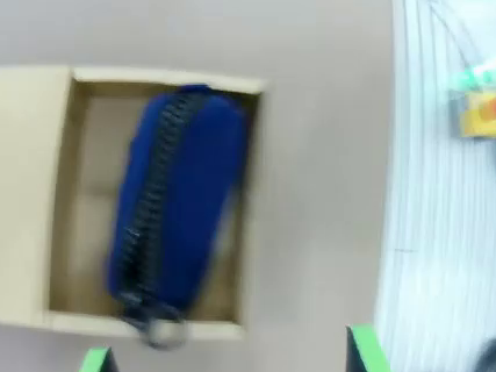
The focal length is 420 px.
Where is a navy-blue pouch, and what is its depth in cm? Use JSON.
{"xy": [188, 148], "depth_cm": 36.0}
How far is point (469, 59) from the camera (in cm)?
64.0
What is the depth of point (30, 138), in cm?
35.2
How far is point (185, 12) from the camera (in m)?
0.459
